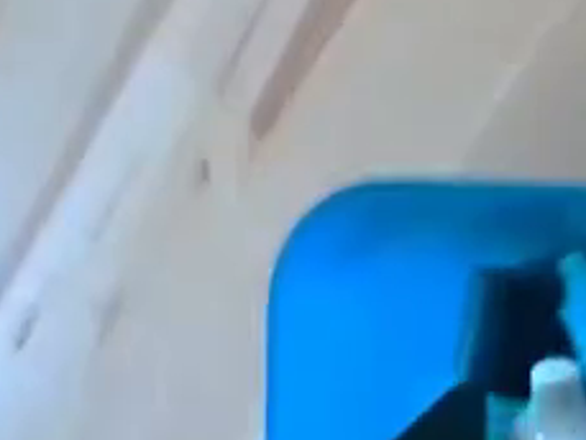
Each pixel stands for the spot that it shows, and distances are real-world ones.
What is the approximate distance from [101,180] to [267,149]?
5.1cm

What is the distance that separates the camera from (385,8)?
0.190 meters

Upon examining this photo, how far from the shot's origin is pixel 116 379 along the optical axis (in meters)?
0.230

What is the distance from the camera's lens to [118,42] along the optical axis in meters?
0.232

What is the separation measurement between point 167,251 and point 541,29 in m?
0.108

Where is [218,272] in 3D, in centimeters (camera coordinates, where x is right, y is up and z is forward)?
(-1.7, -1.3, 21.3)

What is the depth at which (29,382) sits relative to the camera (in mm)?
246

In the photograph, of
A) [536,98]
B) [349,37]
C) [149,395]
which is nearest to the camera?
[536,98]

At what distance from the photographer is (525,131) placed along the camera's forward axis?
17.1 centimetres

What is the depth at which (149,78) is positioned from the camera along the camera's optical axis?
0.227 meters

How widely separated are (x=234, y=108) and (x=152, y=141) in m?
0.026

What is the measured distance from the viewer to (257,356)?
0.206 metres

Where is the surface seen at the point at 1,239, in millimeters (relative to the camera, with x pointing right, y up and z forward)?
(-77, -6, 253)

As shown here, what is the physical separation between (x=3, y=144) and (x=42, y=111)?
0.65 inches

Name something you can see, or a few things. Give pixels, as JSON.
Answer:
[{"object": "blue bin", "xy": [369, 292]}]

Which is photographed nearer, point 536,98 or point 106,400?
point 536,98

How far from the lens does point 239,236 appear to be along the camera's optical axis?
0.210 m

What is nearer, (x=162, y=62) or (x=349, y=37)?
(x=349, y=37)
